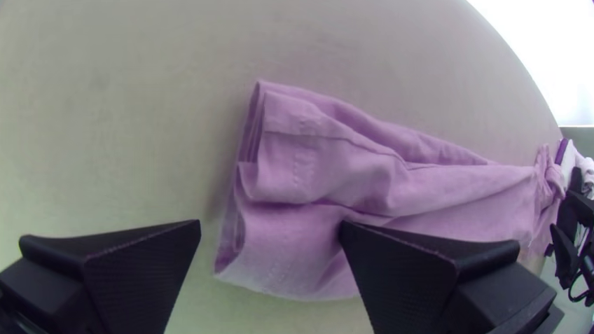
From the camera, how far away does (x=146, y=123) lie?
0.340 ft

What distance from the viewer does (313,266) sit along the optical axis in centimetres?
10.7

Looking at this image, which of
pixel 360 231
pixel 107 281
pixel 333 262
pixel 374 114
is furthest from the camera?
pixel 374 114

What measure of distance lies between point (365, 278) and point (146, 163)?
0.12 metres

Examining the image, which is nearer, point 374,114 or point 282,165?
point 282,165

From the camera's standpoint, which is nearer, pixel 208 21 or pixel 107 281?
pixel 107 281

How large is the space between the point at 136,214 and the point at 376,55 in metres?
0.17

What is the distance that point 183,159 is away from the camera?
11.1 centimetres

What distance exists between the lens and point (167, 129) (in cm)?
10.7

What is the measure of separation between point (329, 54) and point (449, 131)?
114mm

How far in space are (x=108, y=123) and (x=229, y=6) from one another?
93 mm

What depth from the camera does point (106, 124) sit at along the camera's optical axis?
0.10 m

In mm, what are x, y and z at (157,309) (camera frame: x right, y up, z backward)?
(-47, -50, -63)

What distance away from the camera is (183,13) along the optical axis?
0.341 feet

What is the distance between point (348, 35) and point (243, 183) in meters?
0.11

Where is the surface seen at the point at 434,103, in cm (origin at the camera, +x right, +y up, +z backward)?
(10.5, 4.7, -15.7)

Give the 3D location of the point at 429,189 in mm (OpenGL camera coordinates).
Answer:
(81, -13, -131)

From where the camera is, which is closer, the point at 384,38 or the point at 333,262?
the point at 333,262

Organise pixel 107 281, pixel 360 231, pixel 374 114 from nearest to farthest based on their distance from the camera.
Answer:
pixel 107 281
pixel 360 231
pixel 374 114

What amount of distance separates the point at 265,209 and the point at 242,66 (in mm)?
74

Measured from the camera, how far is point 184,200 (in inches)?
4.41

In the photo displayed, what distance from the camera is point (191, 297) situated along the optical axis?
11.5 cm

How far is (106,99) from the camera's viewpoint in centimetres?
9.5
